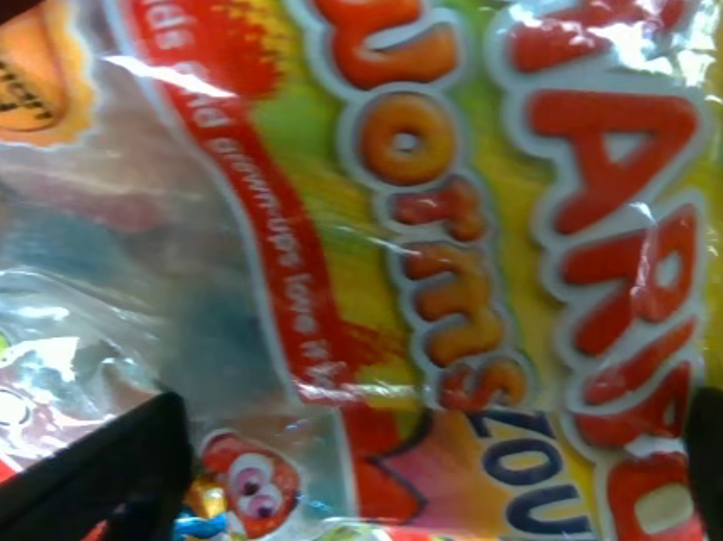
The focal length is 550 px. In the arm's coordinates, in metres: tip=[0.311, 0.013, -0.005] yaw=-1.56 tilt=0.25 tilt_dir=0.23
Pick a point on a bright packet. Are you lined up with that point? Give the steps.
Bright packet: pixel (404, 175)
Going straight down, the gripper lands at: (426, 435)
Error right in the picture ≈ -0.002 m
Error up in the picture ≈ 0.046 m
Picture right, in the arm's axes = (cos(yaw), sin(yaw)) = (cos(-1.56), sin(-1.56)) = (0.011, -1.000)
Picture up, in the arm's axes = (-sin(yaw), cos(yaw)) = (1.000, 0.011)
Move = error right · picture right + error up · picture up = -0.002 · (0.011, -1.000) + 0.046 · (1.000, 0.011) = (0.046, 0.003) m
New position = tip + move = (0.311, 0.013) + (0.046, 0.003) = (0.357, 0.016) m
Distance to move = √(0.046² + 0.003²) = 0.046 m
Lined up (within 0.02 m)? 0.046 ≥ 0.02, so no
